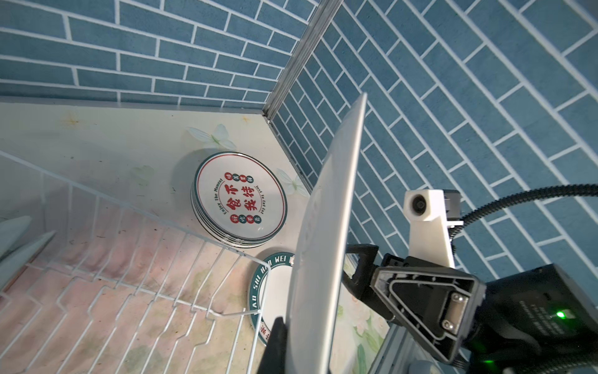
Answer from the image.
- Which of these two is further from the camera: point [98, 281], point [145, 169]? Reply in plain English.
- Of the two, point [98, 281] and point [145, 169], the farther is point [145, 169].
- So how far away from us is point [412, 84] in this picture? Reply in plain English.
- The distance from the camera to point [412, 84] is 463mm.
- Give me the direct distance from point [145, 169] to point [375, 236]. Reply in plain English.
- The Euclidean distance from point [145, 169] to point [375, 236] measures 583mm.
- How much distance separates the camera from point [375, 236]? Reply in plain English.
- The distance between the lens and point [375, 236] is 609mm.
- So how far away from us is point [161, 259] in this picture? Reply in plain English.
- The depth of point [161, 259] is 345mm.
